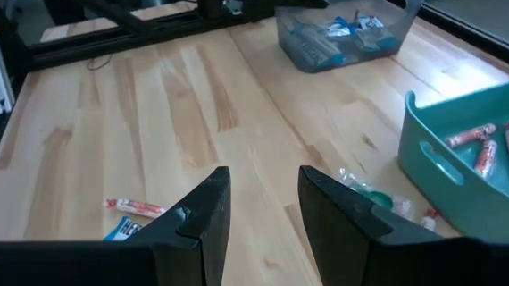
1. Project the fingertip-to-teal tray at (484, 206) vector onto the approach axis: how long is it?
approx. 8.7 centimeters
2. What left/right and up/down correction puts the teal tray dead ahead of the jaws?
16.9 centimeters right and 7.2 centimeters down
